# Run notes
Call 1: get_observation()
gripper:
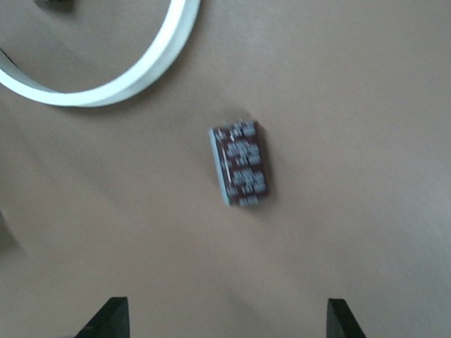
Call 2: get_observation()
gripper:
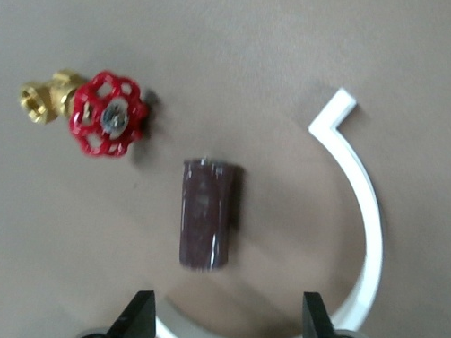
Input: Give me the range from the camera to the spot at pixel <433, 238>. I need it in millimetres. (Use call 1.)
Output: 211 millimeters.
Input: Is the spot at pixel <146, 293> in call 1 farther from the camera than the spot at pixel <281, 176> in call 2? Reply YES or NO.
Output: YES.
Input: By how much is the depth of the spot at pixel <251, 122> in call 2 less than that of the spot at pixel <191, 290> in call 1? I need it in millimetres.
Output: 46 millimeters.
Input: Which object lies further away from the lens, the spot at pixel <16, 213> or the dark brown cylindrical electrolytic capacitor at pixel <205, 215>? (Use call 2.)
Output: The spot at pixel <16, 213>.
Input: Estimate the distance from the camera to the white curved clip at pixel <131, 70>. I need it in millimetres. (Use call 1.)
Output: 210 millimeters.
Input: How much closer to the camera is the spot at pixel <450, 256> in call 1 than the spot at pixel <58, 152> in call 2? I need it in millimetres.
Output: 52 millimeters.
